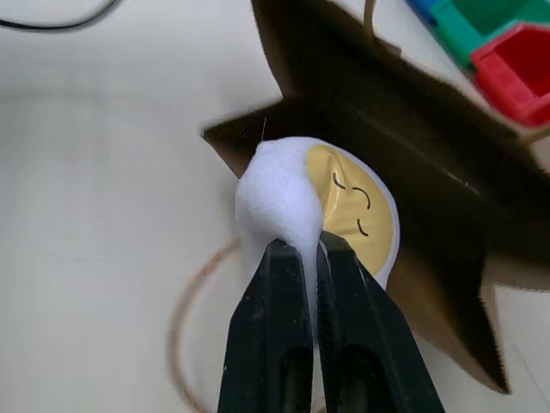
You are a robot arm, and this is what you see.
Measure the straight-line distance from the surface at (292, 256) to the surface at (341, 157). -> ~2.9 inches
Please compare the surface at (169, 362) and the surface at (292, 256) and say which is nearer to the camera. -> the surface at (292, 256)
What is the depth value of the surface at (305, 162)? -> ~4.5 inches
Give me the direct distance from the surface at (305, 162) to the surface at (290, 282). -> ~2.2 inches
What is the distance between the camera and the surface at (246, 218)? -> ~3.9 inches
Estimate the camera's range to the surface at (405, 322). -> ~2.5 inches
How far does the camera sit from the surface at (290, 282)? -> ~2.7 inches
